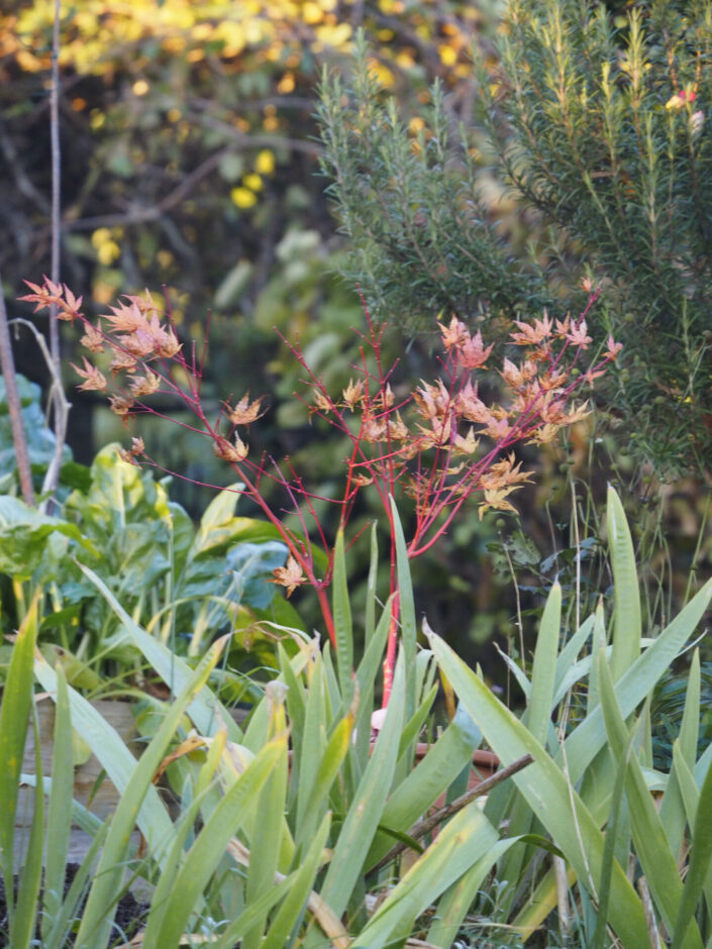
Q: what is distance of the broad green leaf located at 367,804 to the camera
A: About 161 centimetres.
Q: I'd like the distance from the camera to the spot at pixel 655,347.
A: About 217 centimetres.
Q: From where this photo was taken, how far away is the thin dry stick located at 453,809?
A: About 165 centimetres.
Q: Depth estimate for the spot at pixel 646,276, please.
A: About 211 centimetres.
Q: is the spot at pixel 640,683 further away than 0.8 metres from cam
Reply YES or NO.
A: YES.
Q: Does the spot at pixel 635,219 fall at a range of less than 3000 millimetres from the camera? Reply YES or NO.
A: YES.
